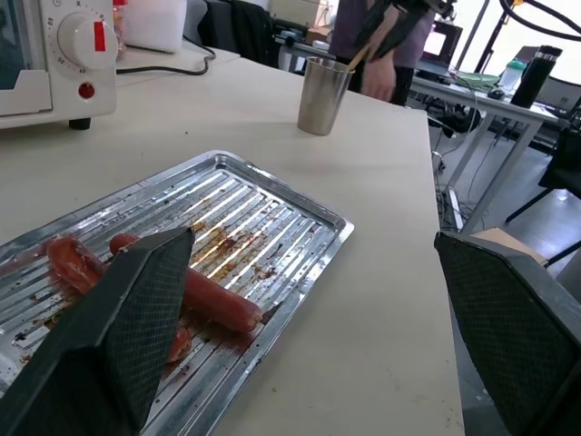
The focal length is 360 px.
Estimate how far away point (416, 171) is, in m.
0.448
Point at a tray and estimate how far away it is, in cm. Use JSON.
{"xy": [267, 241], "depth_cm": 25.3}
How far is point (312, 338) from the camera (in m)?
0.192
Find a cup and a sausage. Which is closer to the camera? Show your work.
Cup: at (328, 77), depth ≈ 43.9 cm
Sausage: at (222, 306), depth ≈ 18.4 cm
Comparison: 18.4 < 43.9
Closer: sausage
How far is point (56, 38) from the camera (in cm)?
27.0
